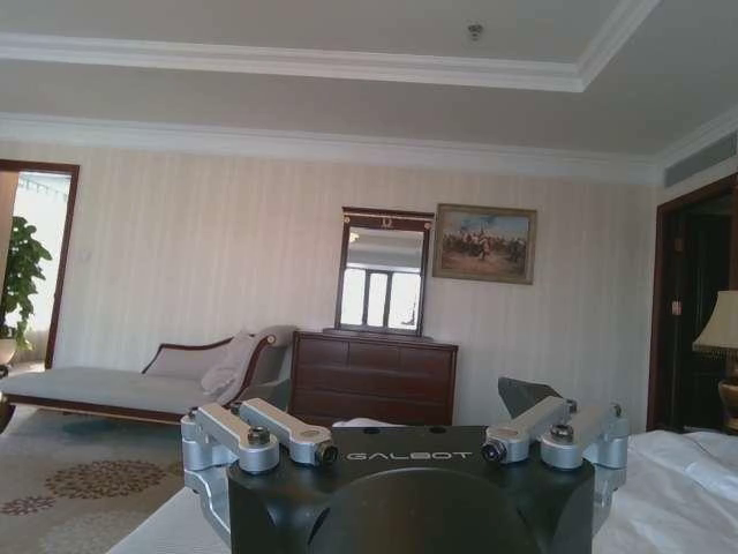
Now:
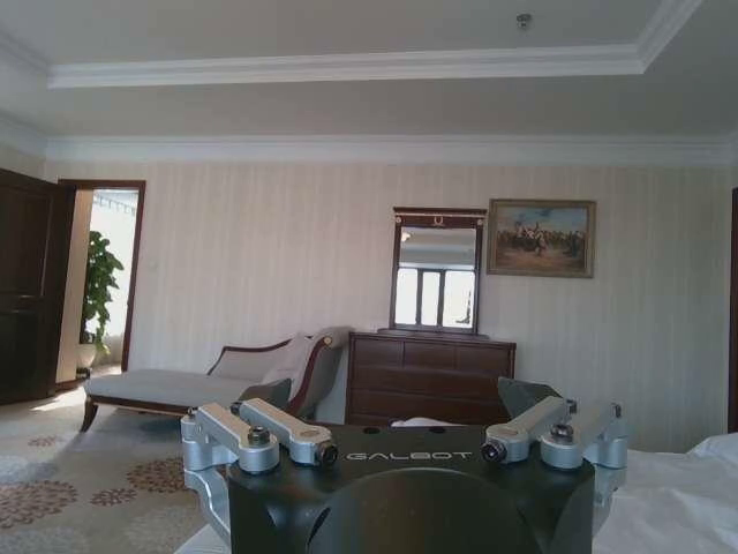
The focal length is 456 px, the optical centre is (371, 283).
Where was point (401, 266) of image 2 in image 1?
[349, 266]
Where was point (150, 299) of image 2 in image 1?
[80, 292]
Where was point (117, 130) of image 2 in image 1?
[47, 109]
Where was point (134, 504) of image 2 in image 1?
[52, 513]
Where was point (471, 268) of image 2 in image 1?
[417, 270]
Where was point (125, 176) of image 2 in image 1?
[56, 159]
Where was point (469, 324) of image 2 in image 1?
[414, 326]
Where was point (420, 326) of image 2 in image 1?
[366, 326]
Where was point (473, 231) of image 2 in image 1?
[420, 234]
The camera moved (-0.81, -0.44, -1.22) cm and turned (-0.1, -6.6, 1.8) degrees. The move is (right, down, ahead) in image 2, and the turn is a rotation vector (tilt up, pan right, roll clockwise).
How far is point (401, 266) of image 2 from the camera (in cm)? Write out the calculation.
In image 1: (349, 266)
Lens distortion: small
Corrected for the turn = (349, 266) rotated by (0.1, 6.6, -1.8) degrees = (401, 265)
Disparity in y = 265 - 266 = -1 px, too small to triangulate
Depth by eye ≈ 370.4 cm
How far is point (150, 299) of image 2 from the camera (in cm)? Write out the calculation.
In image 1: (80, 292)
Lens distortion: small
Corrected for the turn = (80, 292) rotated by (0.1, 6.6, -1.8) degrees = (150, 298)
Disparity in y = 298 - 299 = -1 px, too small to triangulate
Depth by eye ≈ 408.7 cm
